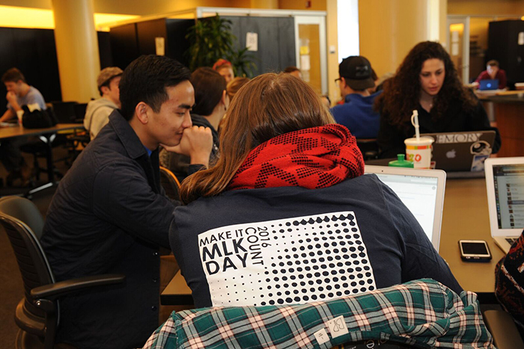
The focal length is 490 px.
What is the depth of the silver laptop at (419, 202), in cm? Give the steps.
Opposite edges: (436, 169), (437, 251)
True span across the line of sight: about 23.6 cm
Span in the image = sqrt((437 - 436)^2 + (251 - 169)^2) = 82 px
Depth = focal length * true span / span in the image = 490 * 23.6 / 82 = 141.0 cm
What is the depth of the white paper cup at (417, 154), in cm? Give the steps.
Opposite edges: (421, 136), (421, 168)
True span across the line of sight: about 12.1 cm
Span in the image = 168 - 136 = 32 px
Depth = focal length * true span / span in the image = 490 * 12.1 / 32 = 185.3 cm
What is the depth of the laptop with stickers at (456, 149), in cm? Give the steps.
Opposite edges: (425, 135), (494, 131)
True span across the line of sight: about 30.9 cm
Span in the image = sqrt((494 - 425)^2 + (135 - 131)^2) = 69 px
Depth = focal length * true span / span in the image = 490 * 30.9 / 69 = 219.4 cm
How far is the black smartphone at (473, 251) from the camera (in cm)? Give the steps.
Opposite edges: (459, 250), (490, 251)
True span across the line of sight: about 8.9 cm
Span in the image = sqrt((490 - 459)^2 + (251 - 250)^2) = 31 px
Depth = focal length * true span / span in the image = 490 * 8.9 / 31 = 140.7 cm
